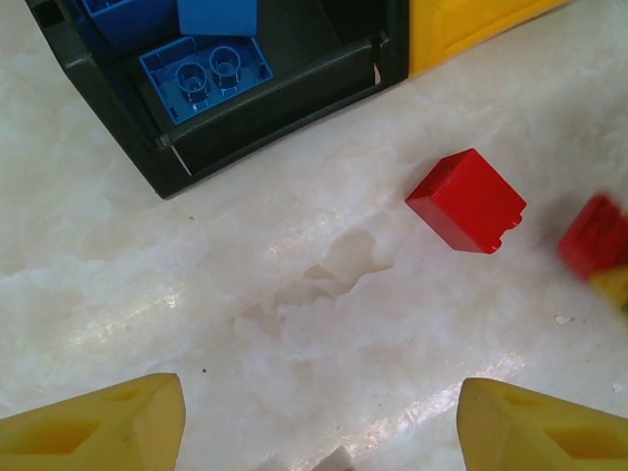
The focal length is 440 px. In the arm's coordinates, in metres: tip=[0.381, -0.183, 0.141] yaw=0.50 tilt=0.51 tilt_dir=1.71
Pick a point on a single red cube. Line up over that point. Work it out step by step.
Single red cube: at (467, 202)
Spot straight below the gripper: (270, 313)
Offset right in the picture ≈ 0.085 m
Offset up in the picture ≈ 0.054 m
Picture right, in the arm's axes = (cos(yaw), sin(yaw)) = (cos(0.50), sin(0.50)) = (0.878, 0.479)
Picture up, in the arm's axes = (-sin(yaw), cos(yaw)) = (-0.479, 0.878)
Move = offset right × picture right + offset up × picture up = 0.085 × (0.878, 0.479) + 0.054 × (-0.479, 0.878) = (0.049, 0.088) m
Target = tip + move = (0.381, -0.183) + (0.049, 0.088) = (0.430, -0.095) m
Length of the move = √(0.049² + 0.088²) = 0.101 m
Lined up already (within 0.02 m)? 0.101 ≥ 0.02, so no
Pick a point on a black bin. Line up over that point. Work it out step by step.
Black bin: at (280, 107)
Spot straight below the gripper: (270, 313)
Offset right in the picture ≈ -0.001 m
Offset up in the picture ≈ 0.090 m
Picture right, in the arm's axes = (cos(yaw), sin(yaw)) = (cos(0.50), sin(0.50)) = (0.878, 0.479)
Picture up, in the arm's axes = (-sin(yaw), cos(yaw)) = (-0.479, 0.878)
Move = offset right × picture right + offset up × picture up = -0.001 × (0.878, 0.479) + 0.090 × (-0.479, 0.878) = (-0.044, 0.079) m
Target = tip + move = (0.381, -0.183) + (-0.044, 0.079) = (0.337, -0.104) m
Length of the move = √((-0.044)² + 0.079²) = 0.090 m
Lined up already (within 0.02 m)? 0.090 ≥ 0.02, so no
